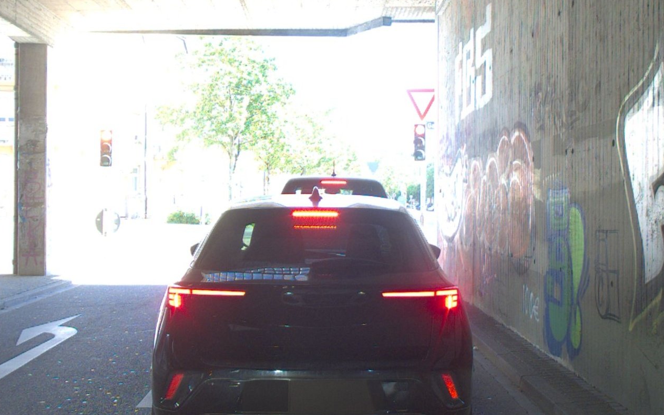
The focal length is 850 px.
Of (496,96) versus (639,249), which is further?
(496,96)

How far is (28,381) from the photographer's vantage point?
719 centimetres

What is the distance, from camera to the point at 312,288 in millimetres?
4297

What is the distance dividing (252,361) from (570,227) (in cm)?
416

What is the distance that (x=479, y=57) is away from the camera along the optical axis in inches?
460

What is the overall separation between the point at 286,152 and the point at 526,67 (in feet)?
203

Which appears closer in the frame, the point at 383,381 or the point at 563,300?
the point at 383,381

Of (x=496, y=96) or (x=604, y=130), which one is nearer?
(x=604, y=130)

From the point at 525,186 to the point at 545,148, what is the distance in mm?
921

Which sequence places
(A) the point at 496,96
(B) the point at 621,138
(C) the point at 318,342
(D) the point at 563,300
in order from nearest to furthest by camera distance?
(C) the point at 318,342, (B) the point at 621,138, (D) the point at 563,300, (A) the point at 496,96

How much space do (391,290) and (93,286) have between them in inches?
445

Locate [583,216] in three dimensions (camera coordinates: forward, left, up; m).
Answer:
(7.12, -2.12, -0.07)

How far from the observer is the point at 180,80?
57405 mm

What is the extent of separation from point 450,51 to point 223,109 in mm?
44926

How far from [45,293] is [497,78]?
25.0ft

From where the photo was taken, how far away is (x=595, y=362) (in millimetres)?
6728

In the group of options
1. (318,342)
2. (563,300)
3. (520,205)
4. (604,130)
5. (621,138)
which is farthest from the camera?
(520,205)

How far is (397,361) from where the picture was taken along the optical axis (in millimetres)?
4309

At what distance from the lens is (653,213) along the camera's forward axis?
18.4 feet

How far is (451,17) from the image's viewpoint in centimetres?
1433

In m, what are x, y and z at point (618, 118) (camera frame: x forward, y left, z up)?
(6.30, -2.15, 0.63)

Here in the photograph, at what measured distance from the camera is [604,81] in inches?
259

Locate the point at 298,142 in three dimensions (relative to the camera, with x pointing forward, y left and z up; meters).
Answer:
(65.50, 2.56, 4.77)
